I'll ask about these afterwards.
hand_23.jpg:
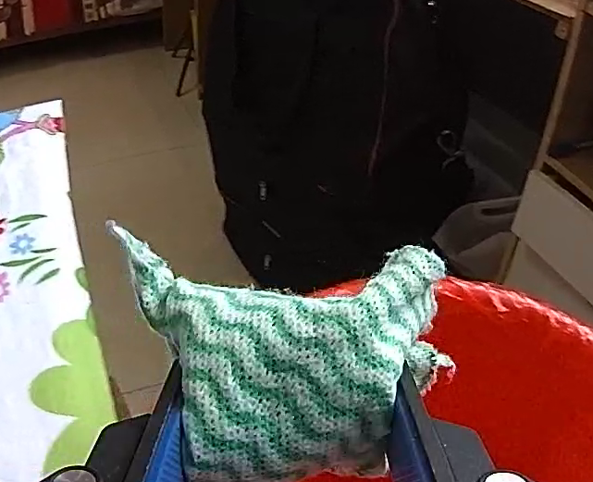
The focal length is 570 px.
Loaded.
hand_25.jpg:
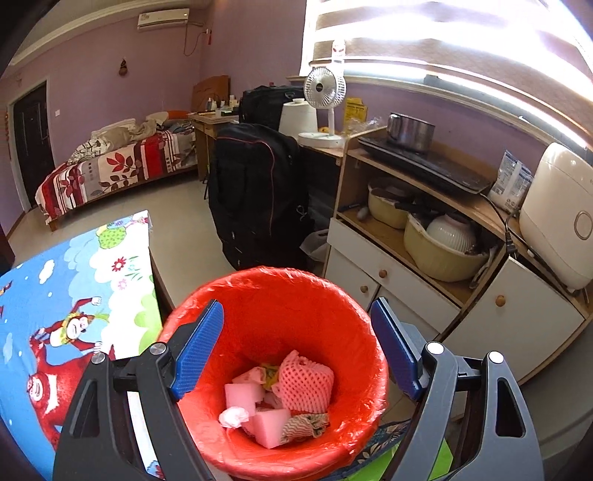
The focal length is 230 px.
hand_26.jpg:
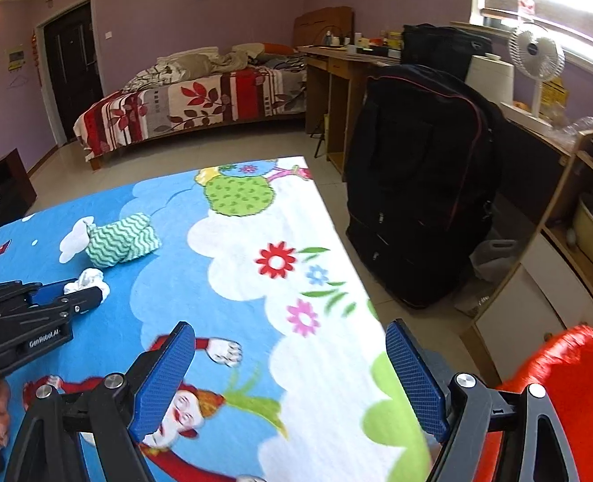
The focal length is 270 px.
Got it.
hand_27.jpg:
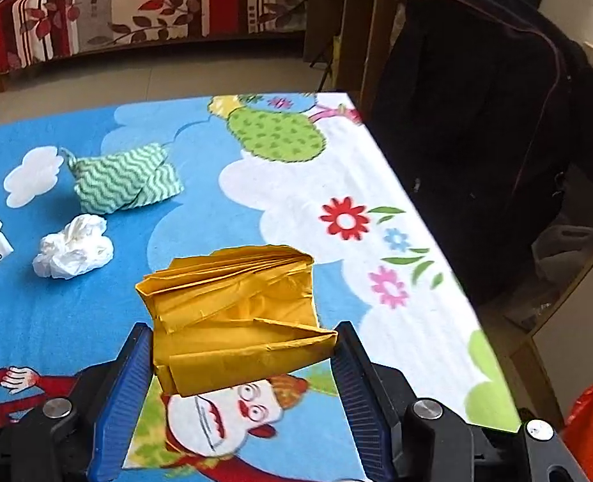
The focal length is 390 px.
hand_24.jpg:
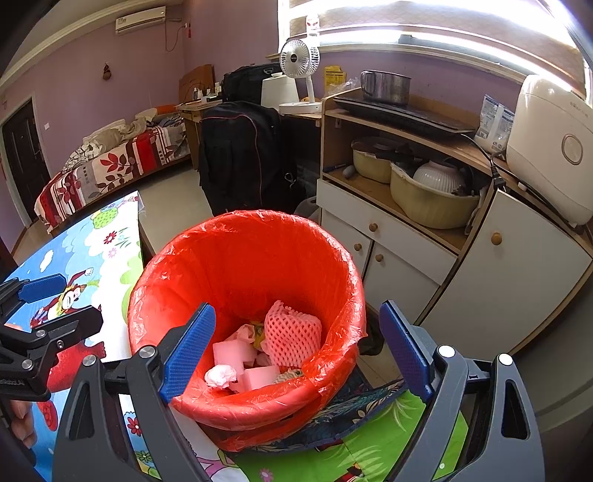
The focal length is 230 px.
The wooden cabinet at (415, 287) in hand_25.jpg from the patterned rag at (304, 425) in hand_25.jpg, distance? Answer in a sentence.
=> The distance from the wooden cabinet at (415, 287) in hand_25.jpg to the patterned rag at (304, 425) in hand_25.jpg is 42.6 centimeters.
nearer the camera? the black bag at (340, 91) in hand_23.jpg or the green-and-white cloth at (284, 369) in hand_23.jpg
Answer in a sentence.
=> The black bag at (340, 91) in hand_23.jpg and the green-and-white cloth at (284, 369) in hand_23.jpg differ in depth, and the closer of them is the green-and-white cloth.
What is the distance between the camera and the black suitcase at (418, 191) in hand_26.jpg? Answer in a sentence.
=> The black suitcase at (418, 191) in hand_26.jpg has a depth from the camera of 67.7 centimeters.
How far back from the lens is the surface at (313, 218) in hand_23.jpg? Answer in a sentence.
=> The surface at (313, 218) in hand_23.jpg lies at roughly 91.8 centimeters from the camera.
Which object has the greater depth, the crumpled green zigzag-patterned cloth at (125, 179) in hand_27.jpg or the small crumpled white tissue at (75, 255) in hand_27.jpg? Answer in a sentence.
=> Of the pair the crumpled green zigzag-patterned cloth at (125, 179) in hand_27.jpg and the small crumpled white tissue at (75, 255) in hand_27.jpg, the one farther out is the crumpled green zigzag-patterned cloth.
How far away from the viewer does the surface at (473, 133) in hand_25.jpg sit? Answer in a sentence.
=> The distance between the lens and the surface at (473, 133) in hand_25.jpg is 49.5 centimeters.
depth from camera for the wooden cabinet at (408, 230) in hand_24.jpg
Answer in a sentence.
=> In camera coordinates, the wooden cabinet at (408, 230) in hand_24.jpg has a depth of 51.6 centimeters.
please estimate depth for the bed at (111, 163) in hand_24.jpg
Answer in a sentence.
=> Measured from the camera, the bed at (111, 163) in hand_24.jpg is 151.6 centimeters away.
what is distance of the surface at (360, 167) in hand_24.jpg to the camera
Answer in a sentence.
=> Relative to the camera, the surface at (360, 167) in hand_24.jpg sits at a depth of 66.1 centimeters.
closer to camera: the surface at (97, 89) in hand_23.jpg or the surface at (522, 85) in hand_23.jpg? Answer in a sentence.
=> Of the surface at (97, 89) in hand_23.jpg and the surface at (522, 85) in hand_23.jpg, the lower depth value goes to the surface at (522, 85) in hand_23.jpg.
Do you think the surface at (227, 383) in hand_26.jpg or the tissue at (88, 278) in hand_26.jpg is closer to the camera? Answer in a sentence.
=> In the comparison between the surface at (227, 383) in hand_26.jpg and the tissue at (88, 278) in hand_26.jpg, the closer to the camera is the surface at (227, 383) in hand_26.jpg.
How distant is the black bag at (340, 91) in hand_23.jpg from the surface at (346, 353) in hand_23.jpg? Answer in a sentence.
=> The black bag at (340, 91) in hand_23.jpg lies at a distance from the surface at (346, 353) in hand_23.jpg of about 73.1 centimeters.
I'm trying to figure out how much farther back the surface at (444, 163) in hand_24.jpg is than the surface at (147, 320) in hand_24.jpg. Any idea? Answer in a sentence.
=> From the camera, the surface at (444, 163) in hand_24.jpg is more distant than the surface at (147, 320) in hand_24.jpg by 25.5 centimeters.
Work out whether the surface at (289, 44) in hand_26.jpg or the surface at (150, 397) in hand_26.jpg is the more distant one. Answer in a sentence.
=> Of the surface at (289, 44) in hand_26.jpg and the surface at (150, 397) in hand_26.jpg, the one farther from the camera is the surface at (289, 44) in hand_26.jpg.
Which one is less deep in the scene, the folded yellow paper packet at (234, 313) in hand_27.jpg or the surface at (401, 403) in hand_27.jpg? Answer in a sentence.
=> Looking at the folded yellow paper packet at (234, 313) in hand_27.jpg and the surface at (401, 403) in hand_27.jpg, what sits nearer the lens is the surface at (401, 403) in hand_27.jpg.
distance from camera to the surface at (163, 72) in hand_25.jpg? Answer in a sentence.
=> The camera sees the surface at (163, 72) in hand_25.jpg at a depth of 218.1 centimeters.
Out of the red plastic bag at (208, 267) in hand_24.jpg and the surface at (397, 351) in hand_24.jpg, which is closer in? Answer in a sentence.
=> Of the two, the red plastic bag at (208, 267) in hand_24.jpg and the surface at (397, 351) in hand_24.jpg, the one nearest the camera is the surface at (397, 351) in hand_24.jpg.
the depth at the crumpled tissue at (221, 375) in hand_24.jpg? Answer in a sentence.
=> The estimated depth of the crumpled tissue at (221, 375) in hand_24.jpg from the camera is 28.8 centimeters.
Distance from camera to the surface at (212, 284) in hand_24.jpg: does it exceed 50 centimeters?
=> no
